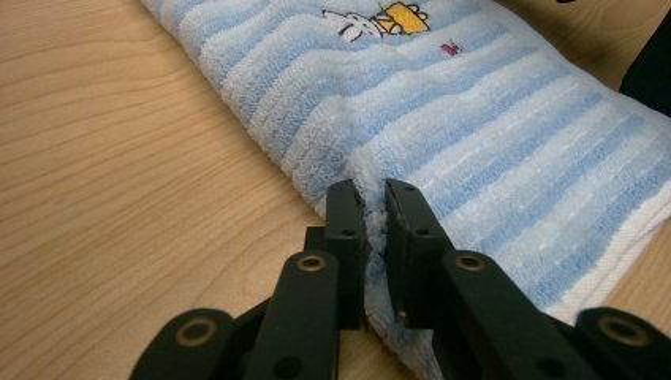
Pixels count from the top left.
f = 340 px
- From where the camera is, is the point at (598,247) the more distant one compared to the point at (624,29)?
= No
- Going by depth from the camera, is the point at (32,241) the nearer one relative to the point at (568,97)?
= Yes
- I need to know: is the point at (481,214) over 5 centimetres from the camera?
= Yes
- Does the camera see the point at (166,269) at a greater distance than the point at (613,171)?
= No
